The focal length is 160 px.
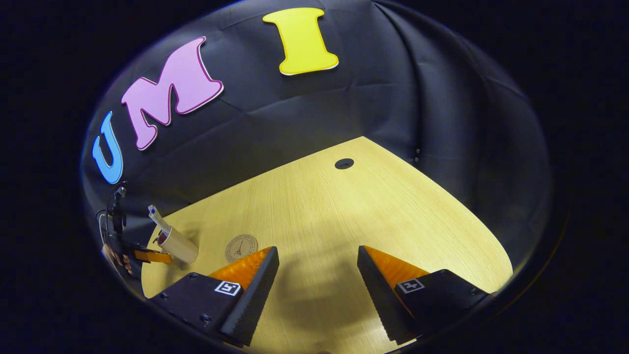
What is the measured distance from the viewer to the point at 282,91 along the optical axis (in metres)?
0.359

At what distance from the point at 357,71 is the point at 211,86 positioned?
41.1 centimetres

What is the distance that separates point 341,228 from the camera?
26.6 centimetres

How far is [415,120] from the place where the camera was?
0.435m

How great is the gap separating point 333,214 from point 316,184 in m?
0.122

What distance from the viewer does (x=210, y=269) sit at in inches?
9.63

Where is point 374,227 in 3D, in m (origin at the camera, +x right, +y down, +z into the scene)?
(0.100, 0.088, 0.245)

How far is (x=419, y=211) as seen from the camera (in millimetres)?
232

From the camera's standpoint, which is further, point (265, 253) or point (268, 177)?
point (268, 177)

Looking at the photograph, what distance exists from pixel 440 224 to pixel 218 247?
46.6 centimetres

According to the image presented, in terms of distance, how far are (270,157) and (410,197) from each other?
1.400 ft

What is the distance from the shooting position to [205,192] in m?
0.514

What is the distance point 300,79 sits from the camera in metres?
0.345

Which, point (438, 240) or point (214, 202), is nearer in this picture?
point (438, 240)

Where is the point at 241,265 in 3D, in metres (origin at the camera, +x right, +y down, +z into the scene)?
(-0.061, 0.078, 0.103)

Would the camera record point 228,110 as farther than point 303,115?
No

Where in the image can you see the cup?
[178,243]

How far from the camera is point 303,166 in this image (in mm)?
490
